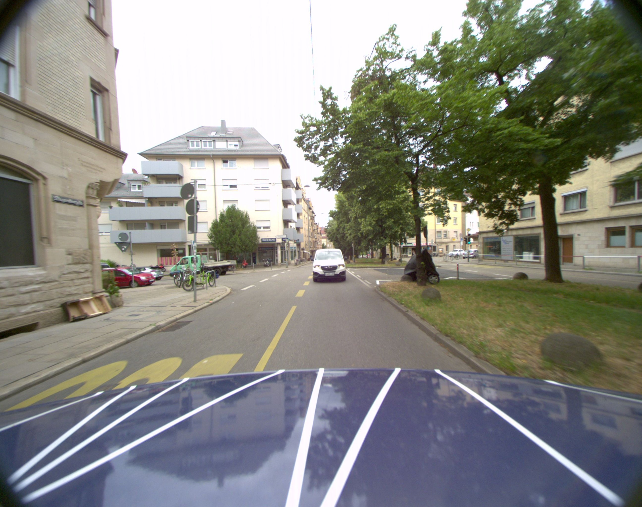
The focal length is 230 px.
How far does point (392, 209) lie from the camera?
25.5 meters

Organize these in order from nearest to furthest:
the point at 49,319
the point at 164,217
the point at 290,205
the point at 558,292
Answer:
the point at 49,319 → the point at 558,292 → the point at 164,217 → the point at 290,205

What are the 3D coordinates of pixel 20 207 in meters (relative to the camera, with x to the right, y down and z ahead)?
(-6.66, -1.07, 4.97)

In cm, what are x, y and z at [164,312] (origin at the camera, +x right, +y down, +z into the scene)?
(-485, 172, 694)

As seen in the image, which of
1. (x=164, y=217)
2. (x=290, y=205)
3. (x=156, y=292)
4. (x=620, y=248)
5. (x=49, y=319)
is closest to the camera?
(x=49, y=319)

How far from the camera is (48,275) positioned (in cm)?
527

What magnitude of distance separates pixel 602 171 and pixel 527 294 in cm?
1619

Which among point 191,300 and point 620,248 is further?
point 620,248

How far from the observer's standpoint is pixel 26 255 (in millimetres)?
5055

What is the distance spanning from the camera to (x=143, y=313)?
6.79 m

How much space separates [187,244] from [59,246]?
27.6 metres

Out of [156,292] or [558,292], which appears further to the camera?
[156,292]

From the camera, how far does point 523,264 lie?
20750mm

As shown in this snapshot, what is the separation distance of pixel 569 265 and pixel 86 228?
1111 inches

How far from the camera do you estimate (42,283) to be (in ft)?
17.0

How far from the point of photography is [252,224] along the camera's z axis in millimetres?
29531

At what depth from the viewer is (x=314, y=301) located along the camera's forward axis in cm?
789

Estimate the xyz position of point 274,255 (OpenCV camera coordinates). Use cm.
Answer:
(-766, -7, 3591)

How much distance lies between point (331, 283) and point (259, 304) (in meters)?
4.78

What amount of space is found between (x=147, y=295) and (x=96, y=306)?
4.99 meters

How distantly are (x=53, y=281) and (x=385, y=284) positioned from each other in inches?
413

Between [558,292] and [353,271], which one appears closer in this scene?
[558,292]

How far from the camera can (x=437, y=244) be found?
52.4 meters
